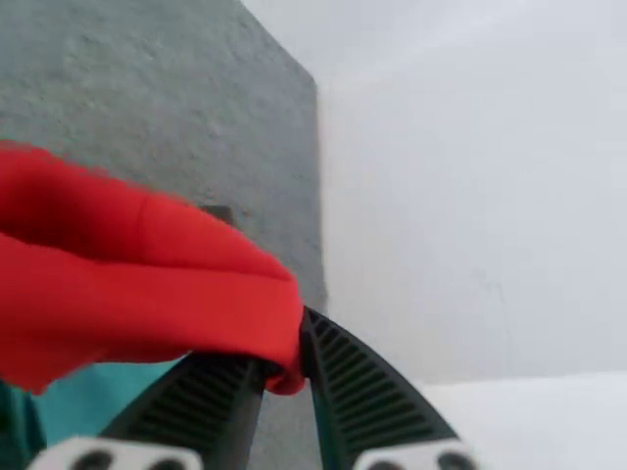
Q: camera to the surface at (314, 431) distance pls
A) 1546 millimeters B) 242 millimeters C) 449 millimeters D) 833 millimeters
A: C) 449 millimeters
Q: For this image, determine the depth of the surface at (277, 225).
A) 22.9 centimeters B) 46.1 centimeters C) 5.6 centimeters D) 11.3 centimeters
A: B) 46.1 centimeters
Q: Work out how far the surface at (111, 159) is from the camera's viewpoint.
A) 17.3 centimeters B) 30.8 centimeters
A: B) 30.8 centimeters
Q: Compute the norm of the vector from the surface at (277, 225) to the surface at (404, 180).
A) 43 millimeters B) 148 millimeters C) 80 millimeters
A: B) 148 millimeters
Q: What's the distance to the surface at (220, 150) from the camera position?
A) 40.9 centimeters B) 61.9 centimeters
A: A) 40.9 centimeters
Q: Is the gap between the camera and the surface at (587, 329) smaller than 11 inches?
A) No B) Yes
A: A) No
